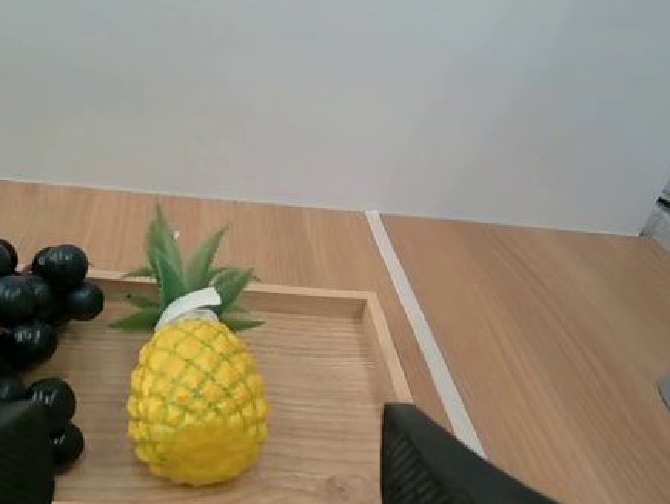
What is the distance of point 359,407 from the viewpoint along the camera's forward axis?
1.004ft

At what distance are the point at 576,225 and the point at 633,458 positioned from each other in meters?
0.278

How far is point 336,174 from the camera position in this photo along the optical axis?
19.63 inches

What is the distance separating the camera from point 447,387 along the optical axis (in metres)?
0.345

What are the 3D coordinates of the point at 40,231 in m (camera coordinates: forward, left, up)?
(0.401, 0.206, 0.014)

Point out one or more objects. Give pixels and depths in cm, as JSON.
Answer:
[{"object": "tray", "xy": [330, 398], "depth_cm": 30.7}, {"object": "pineapple", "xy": [194, 395], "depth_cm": 22.0}]

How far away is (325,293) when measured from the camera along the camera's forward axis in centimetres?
36.1

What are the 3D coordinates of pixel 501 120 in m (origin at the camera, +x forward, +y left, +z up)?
(0.498, -0.134, 0.106)

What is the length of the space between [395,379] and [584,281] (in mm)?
245

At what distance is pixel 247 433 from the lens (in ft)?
0.753

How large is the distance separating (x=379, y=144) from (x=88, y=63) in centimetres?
23.0

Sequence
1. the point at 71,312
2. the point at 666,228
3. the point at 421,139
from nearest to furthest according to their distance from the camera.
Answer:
the point at 71,312 < the point at 421,139 < the point at 666,228

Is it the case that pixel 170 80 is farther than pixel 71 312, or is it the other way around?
pixel 170 80

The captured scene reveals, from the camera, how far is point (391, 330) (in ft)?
1.248

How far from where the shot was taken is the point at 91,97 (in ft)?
1.420

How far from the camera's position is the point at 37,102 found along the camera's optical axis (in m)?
0.427

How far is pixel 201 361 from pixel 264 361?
3.68 inches

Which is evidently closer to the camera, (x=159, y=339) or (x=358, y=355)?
(x=159, y=339)
